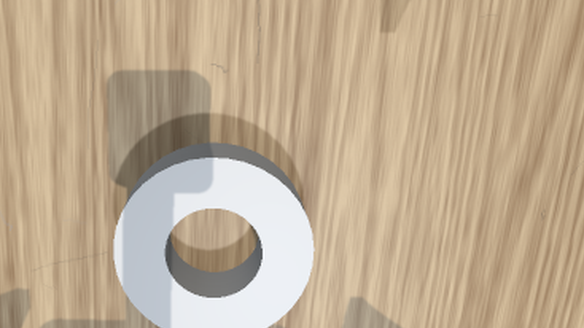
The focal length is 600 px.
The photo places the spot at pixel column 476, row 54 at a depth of 20.6 cm.
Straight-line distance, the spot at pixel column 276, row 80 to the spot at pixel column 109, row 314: 10.6 cm.
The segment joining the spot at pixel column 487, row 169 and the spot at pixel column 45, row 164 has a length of 15.3 cm.
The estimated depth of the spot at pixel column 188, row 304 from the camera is 19.9 cm.
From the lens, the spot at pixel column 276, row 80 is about 20.0 cm away.
